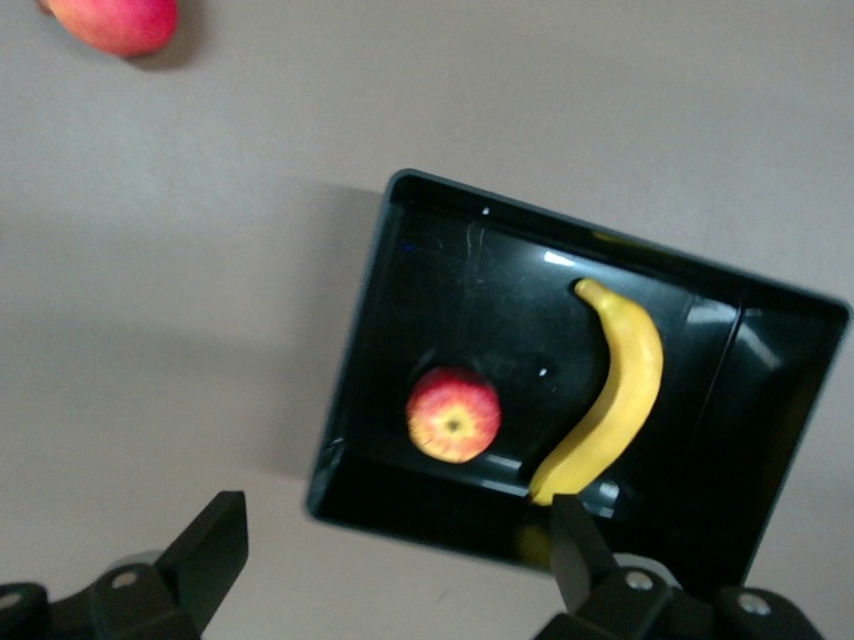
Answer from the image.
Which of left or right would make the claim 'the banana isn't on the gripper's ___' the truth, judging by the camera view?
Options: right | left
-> left
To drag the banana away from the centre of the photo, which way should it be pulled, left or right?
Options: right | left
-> right
